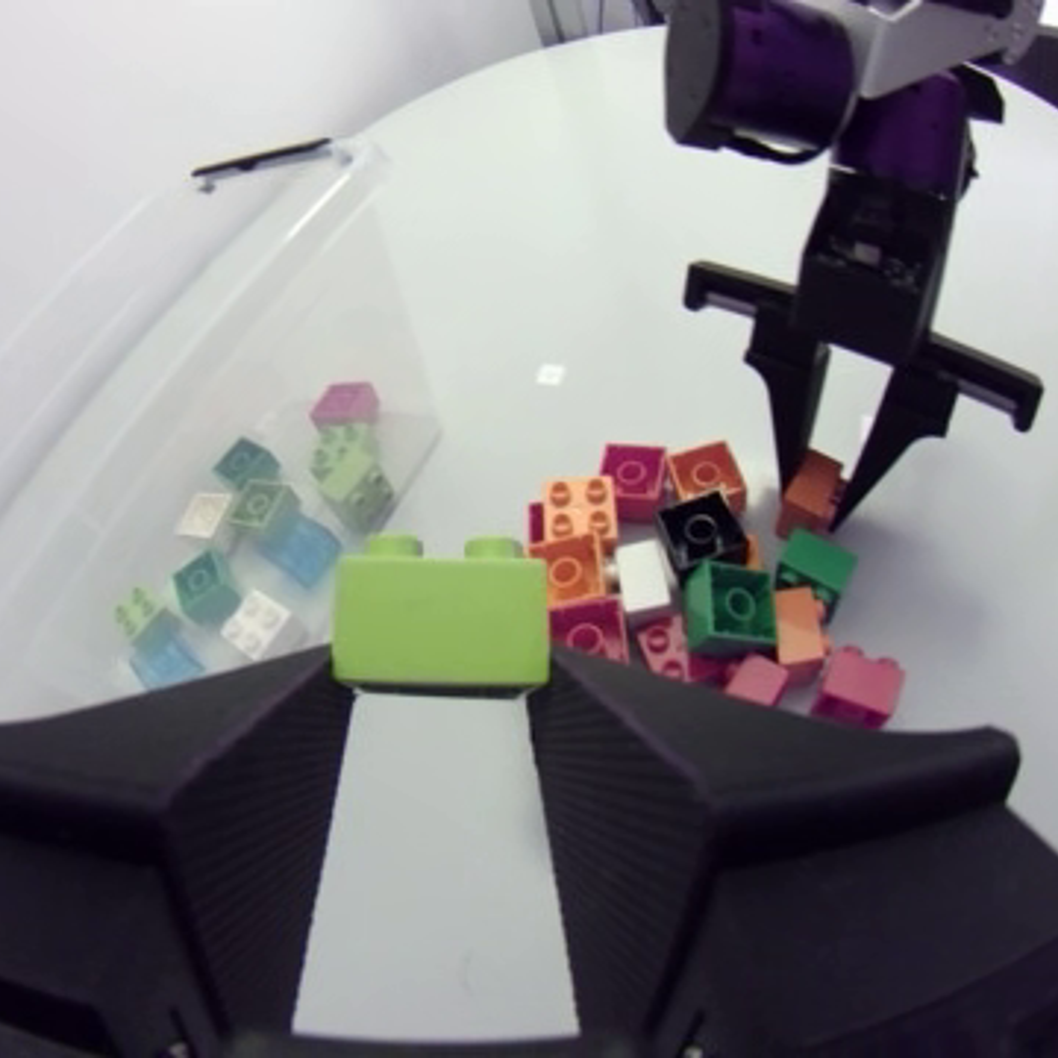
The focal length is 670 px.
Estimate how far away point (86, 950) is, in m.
0.034
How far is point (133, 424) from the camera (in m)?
0.199
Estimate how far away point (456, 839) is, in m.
0.254
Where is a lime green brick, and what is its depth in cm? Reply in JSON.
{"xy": [442, 615], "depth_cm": 9.1}
